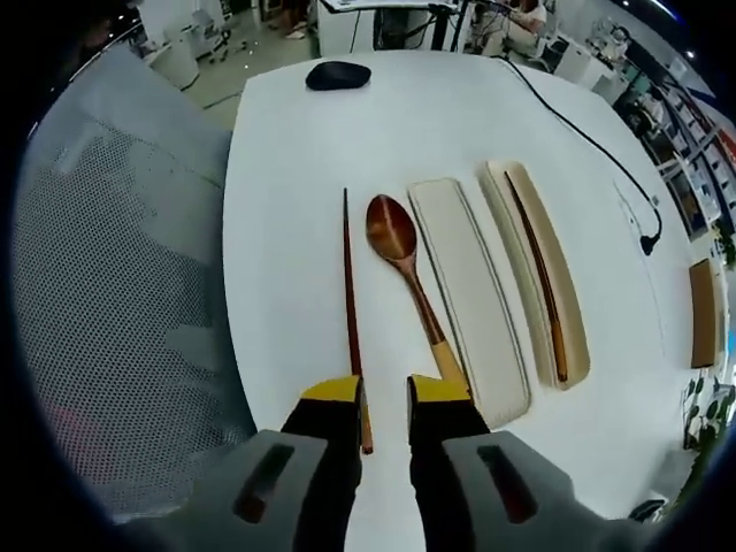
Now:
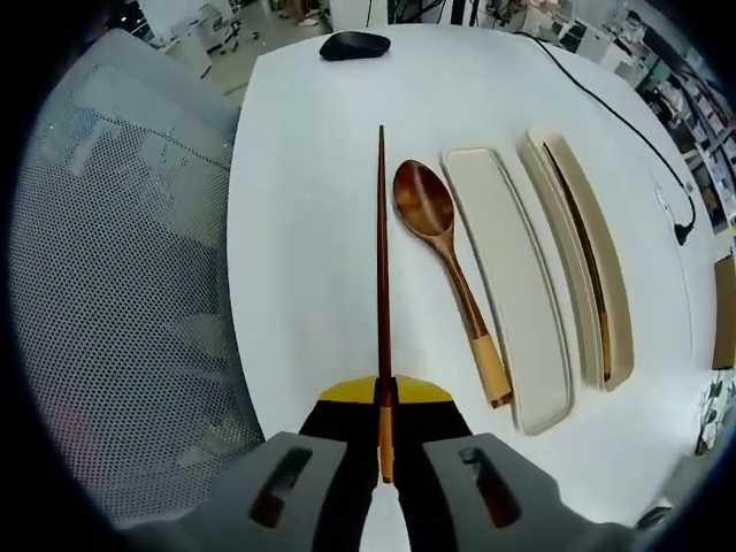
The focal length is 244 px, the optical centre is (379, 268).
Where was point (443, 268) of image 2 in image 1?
[406, 286]
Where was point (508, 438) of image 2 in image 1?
hidden
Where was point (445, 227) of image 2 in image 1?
[409, 252]
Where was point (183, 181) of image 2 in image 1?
[179, 200]
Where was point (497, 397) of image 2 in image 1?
hidden
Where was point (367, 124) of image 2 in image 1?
[345, 157]
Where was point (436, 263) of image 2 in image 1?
[400, 282]
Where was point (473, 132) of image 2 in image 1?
[439, 164]
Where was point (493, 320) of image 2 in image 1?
[451, 328]
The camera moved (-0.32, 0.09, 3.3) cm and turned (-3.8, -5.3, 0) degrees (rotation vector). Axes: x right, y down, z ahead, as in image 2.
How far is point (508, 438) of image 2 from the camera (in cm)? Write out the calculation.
Match in image 1: hidden, so can't triangulate
Depth: about 12.9 cm
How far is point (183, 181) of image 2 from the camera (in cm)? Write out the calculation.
Match in image 1: (179, 200)
Lens distortion: too large to triangulate
Depth: about 18.2 cm
